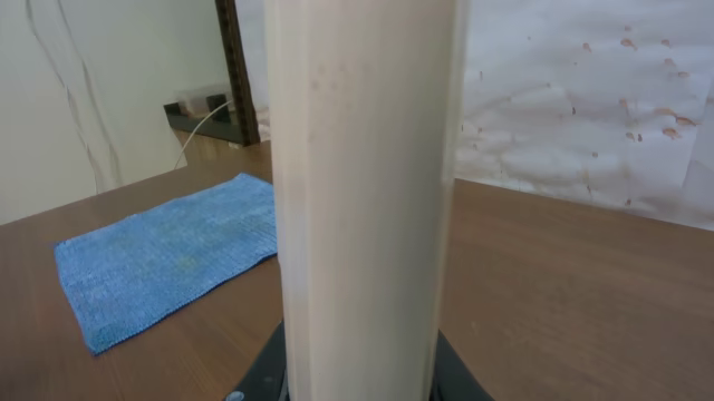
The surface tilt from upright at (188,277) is 89 deg.
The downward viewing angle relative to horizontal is 25 deg.
